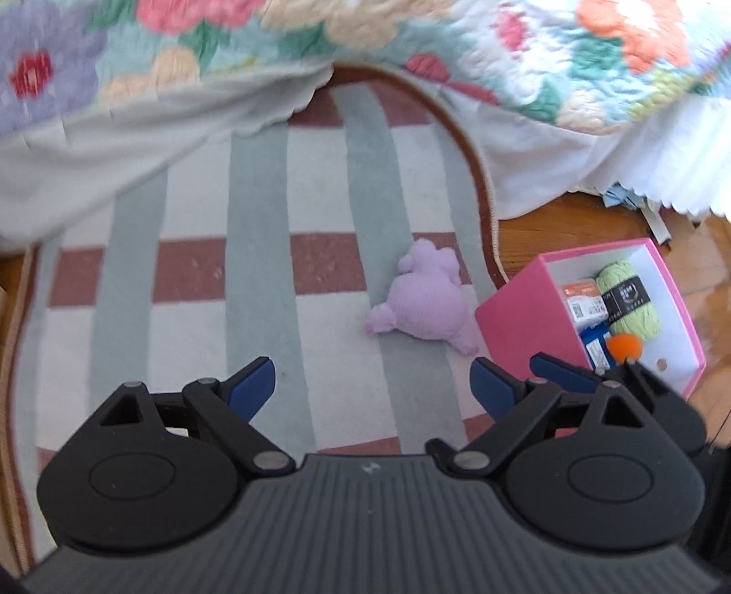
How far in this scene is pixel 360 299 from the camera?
12.50 inches

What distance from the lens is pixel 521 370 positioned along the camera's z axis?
281 mm

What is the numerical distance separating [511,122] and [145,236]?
399mm

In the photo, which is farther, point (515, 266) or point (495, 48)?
point (515, 266)

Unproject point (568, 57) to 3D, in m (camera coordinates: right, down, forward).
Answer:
(0.203, -0.230, 0.248)

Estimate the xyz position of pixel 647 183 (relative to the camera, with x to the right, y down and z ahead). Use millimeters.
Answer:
(482, -171, 427)

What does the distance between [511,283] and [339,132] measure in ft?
0.84

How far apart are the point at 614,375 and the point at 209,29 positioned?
1.380ft

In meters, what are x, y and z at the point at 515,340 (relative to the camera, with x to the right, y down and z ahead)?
(0.132, 0.052, 0.285)

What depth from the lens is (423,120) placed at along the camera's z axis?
33.8cm

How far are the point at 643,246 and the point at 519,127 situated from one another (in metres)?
0.26

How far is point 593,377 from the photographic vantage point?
166mm

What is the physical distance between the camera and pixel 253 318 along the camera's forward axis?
0.28 metres

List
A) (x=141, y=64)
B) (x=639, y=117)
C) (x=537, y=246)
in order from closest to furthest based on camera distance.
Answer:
(x=141, y=64) < (x=639, y=117) < (x=537, y=246)

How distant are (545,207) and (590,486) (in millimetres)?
522

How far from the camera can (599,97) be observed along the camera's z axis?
267 millimetres

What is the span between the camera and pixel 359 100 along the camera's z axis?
358mm

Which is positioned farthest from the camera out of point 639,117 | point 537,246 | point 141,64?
point 537,246

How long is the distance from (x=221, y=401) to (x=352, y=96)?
1.219ft

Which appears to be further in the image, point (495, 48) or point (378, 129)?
point (378, 129)

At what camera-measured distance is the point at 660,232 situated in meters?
0.56

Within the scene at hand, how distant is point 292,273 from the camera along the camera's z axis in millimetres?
313
